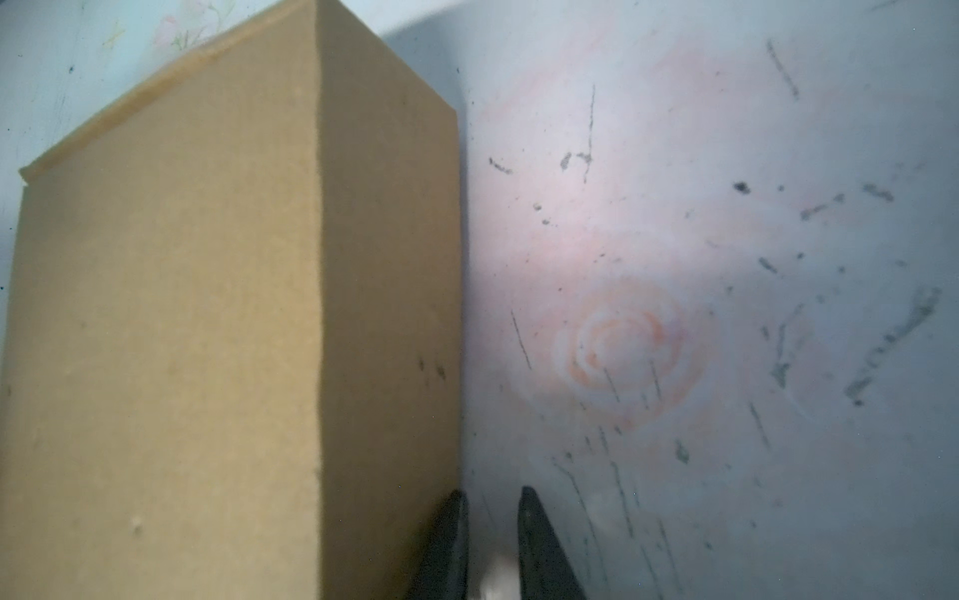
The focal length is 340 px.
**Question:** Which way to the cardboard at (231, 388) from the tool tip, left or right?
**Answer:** left

